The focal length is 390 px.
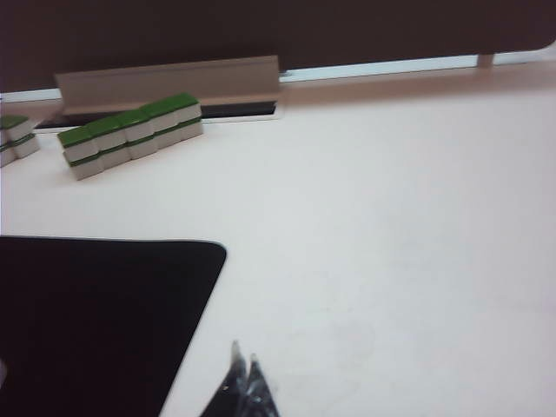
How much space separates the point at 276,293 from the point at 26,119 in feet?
1.47

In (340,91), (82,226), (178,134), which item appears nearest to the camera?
(82,226)

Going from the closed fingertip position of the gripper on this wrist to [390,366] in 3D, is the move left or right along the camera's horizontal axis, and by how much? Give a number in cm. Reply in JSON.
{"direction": "right", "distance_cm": 7.1}

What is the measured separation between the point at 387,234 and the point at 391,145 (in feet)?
0.53

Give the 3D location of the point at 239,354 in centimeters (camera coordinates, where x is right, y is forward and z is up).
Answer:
(-2.7, 24.4, -9.0)

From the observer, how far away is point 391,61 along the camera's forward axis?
2.053ft

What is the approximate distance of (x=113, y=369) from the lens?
24.2 cm

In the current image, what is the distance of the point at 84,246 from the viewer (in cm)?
34.8

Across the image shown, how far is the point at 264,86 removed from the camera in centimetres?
62.8

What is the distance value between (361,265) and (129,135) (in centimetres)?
32.4

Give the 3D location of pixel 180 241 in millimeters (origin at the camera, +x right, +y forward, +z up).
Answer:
(-88, 339, -30)

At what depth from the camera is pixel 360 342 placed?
0.797 feet

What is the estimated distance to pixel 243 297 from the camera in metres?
0.28

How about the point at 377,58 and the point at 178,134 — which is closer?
the point at 178,134

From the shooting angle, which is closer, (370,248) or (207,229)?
(370,248)

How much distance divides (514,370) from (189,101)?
444 millimetres

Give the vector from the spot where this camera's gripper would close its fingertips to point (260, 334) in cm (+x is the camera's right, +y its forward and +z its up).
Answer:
(-0.6, 16.0, -4.5)

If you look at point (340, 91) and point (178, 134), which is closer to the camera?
point (178, 134)

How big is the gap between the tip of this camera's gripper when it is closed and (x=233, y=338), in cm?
16.8

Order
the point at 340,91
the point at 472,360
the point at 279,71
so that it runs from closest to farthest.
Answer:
the point at 472,360 → the point at 340,91 → the point at 279,71

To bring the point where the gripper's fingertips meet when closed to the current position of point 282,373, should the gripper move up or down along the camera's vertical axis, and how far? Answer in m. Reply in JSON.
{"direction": "down", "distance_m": 0.060}

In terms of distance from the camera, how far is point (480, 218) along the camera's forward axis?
32.8 cm

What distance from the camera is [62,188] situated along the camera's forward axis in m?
0.45

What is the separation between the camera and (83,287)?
30.5 centimetres

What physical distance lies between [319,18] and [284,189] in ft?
1.11

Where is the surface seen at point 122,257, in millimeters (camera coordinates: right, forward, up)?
(-133, 330, -42)

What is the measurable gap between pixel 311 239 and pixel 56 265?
0.697 ft
